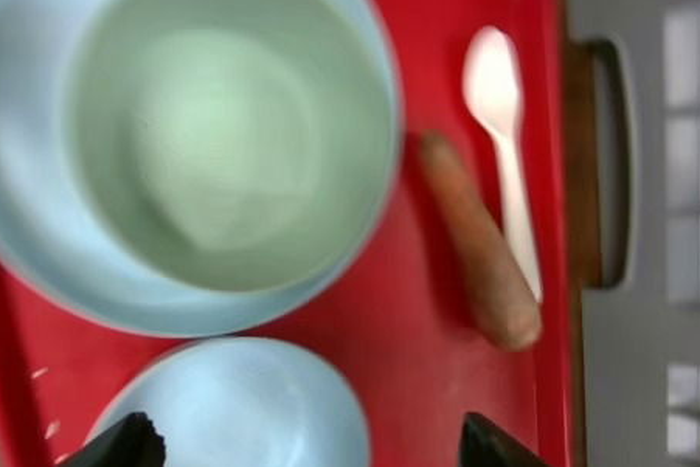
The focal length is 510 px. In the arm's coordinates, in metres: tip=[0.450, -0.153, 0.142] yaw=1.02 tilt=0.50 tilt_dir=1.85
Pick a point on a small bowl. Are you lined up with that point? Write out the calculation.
Small bowl: at (239, 436)
Going straight down, the gripper lands at: (205, 308)
Offset right in the picture ≈ 0.016 m
Offset up in the picture ≈ -0.065 m
Picture right, in the arm's axes = (cos(yaw), sin(yaw)) = (cos(1.02), sin(1.02)) = (0.523, 0.852)
Picture up, in the arm's axes = (-sin(yaw), cos(yaw)) = (-0.852, 0.523)
Move = offset right × picture right + offset up × picture up = 0.016 × (0.523, 0.852) + (-0.065) × (-0.852, 0.523) = (0.064, -0.020) m
Target = tip + move = (0.450, -0.153) + (0.064, -0.020) = (0.514, -0.173) m
Length of the move = √(0.064² + (-0.020)²) = 0.067 m
Lined up (within 0.02 m)? 0.067 ≥ 0.02, so no
